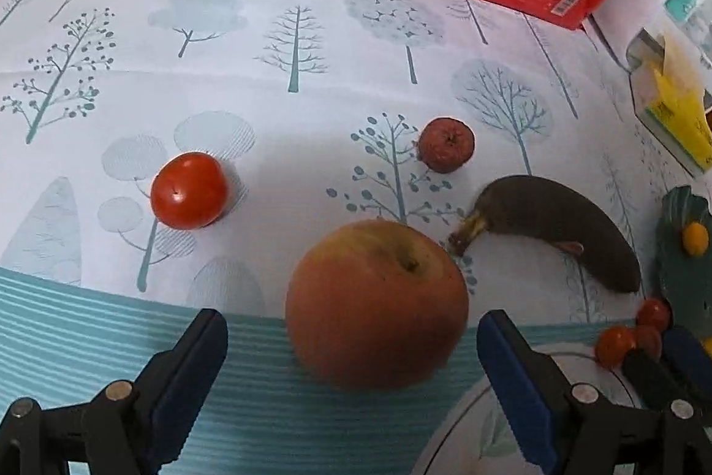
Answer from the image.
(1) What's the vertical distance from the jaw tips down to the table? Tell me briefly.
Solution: To bring its tips level with the table, the hand must descend 1.4 in.
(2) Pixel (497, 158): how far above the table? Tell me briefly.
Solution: Measured up from the table, pixel (497, 158) is at 0.0 in.
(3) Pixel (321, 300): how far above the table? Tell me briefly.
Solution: Measured up from the table, pixel (321, 300) is at 1.8 in.
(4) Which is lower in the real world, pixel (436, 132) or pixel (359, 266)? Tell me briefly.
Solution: Of pixel (436, 132) and pixel (359, 266), pixel (436, 132) is lower.
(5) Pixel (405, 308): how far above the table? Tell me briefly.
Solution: Pixel (405, 308) is 2.2 in above the table.
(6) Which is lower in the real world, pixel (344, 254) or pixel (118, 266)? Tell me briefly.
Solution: Of pixel (344, 254) and pixel (118, 266), pixel (118, 266) is lower.
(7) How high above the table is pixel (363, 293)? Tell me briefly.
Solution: Relative to the table, the height of pixel (363, 293) is 2.1 in.
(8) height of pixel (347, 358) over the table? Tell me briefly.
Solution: Pixel (347, 358) is 1.7 in above the table.
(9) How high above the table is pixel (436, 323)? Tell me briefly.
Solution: Measured up from the table, pixel (436, 323) is at 2.0 in.
